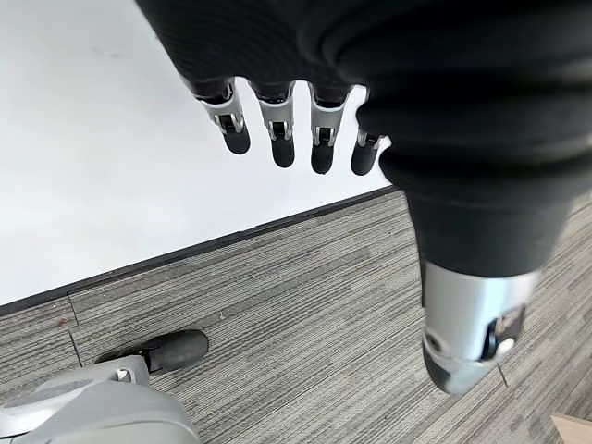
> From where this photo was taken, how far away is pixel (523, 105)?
4.6 cm.
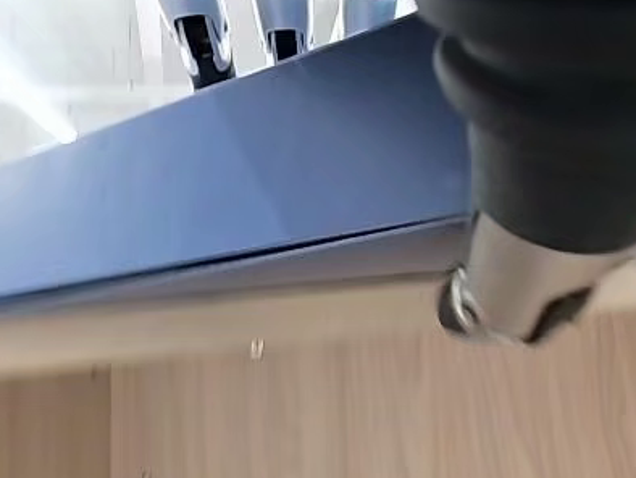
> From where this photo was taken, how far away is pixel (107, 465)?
47.8 cm.
